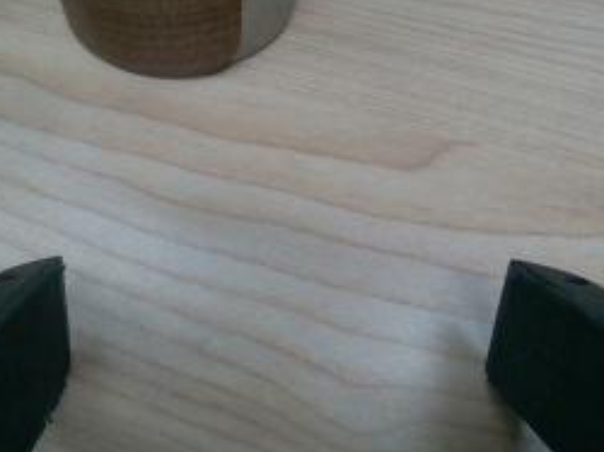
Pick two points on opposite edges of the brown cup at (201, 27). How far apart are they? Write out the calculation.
Actual size ≈ 5.6 cm
Opposite edges: (71, 27), (283, 27)
Size in the image = 283 - 71 = 212 px
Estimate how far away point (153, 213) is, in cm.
11.7
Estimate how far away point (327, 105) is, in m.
0.132
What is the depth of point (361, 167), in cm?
12.3
